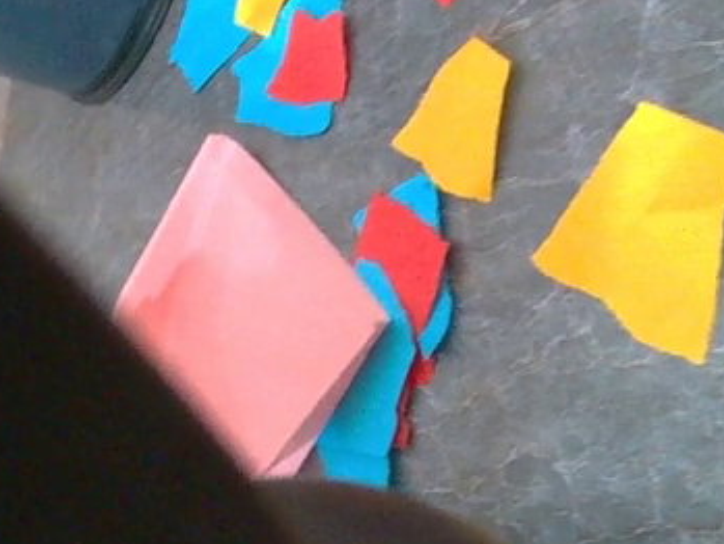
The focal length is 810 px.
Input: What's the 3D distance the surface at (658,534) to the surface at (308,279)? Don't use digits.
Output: Sixteen centimetres
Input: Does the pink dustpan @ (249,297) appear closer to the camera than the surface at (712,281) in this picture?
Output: No
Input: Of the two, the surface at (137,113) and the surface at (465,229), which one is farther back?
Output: The surface at (137,113)
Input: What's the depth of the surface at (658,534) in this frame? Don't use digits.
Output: Twenty centimetres
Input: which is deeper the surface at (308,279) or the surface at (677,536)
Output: The surface at (308,279)
